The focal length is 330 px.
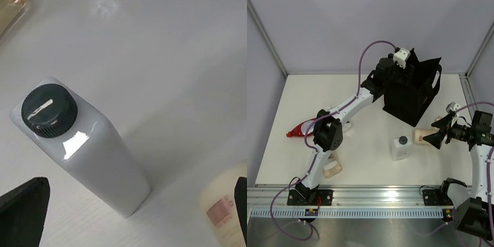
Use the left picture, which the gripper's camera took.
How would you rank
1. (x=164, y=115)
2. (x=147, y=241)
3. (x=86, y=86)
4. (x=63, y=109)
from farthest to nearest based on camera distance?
(x=86, y=86)
(x=164, y=115)
(x=147, y=241)
(x=63, y=109)

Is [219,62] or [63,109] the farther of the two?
[219,62]

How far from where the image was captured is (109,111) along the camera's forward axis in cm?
42.4

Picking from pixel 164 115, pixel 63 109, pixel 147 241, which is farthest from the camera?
pixel 164 115

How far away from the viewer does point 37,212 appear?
0.448 ft

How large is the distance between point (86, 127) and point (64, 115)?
1.6 centimetres

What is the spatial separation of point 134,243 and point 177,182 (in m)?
0.078

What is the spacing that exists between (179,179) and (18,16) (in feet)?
1.216

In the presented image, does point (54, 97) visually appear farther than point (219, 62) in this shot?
No

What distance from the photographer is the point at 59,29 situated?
51.4cm

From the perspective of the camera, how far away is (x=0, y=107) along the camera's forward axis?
0.472 metres

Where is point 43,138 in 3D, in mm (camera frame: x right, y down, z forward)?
(-53, 11, 227)

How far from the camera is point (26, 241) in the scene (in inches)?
4.93

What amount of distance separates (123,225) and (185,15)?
295mm

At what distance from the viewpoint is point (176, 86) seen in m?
0.416

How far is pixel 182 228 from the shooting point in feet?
1.097

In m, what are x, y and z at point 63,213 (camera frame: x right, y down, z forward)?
(-0.068, 0.102, 0.376)

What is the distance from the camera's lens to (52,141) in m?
0.224

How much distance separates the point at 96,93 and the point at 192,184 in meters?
0.177

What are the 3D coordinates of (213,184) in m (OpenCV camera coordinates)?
(0.078, 0.053, 0.282)

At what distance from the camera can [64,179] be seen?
39.5 cm

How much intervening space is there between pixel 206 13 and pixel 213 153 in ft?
0.679

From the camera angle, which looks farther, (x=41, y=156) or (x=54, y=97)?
(x=41, y=156)
